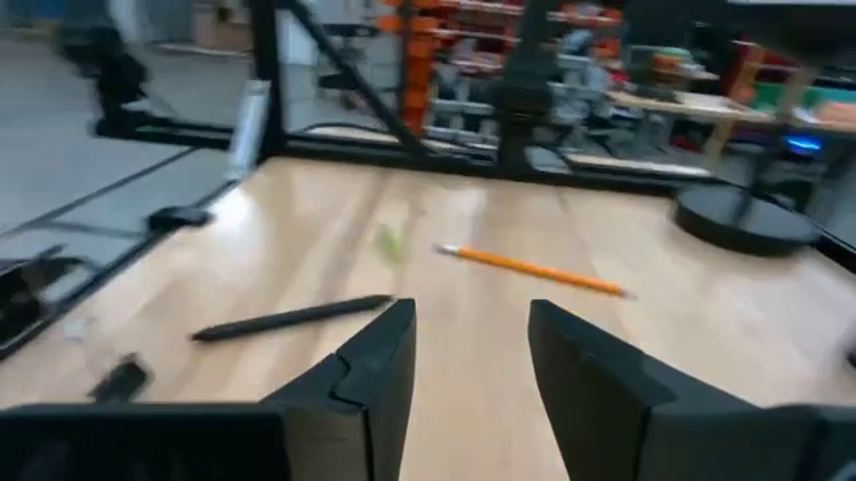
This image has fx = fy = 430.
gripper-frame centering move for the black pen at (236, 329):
0.145 meters left, then 0.105 meters down
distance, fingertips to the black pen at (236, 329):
0.242 meters
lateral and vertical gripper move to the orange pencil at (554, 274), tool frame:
0.106 meters right, then 0.116 meters down
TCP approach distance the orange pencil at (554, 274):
0.276 meters
